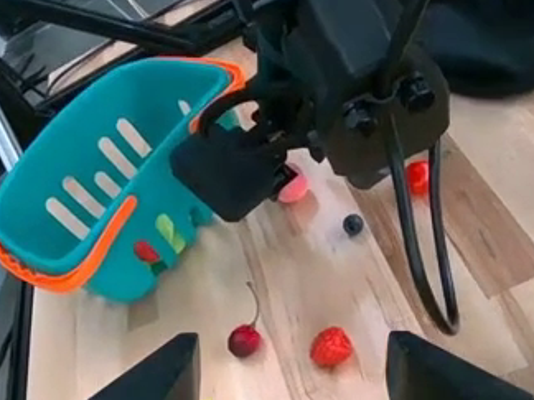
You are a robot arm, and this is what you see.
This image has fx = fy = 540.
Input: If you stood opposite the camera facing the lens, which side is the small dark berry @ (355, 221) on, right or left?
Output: left
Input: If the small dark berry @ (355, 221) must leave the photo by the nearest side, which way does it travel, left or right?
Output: right
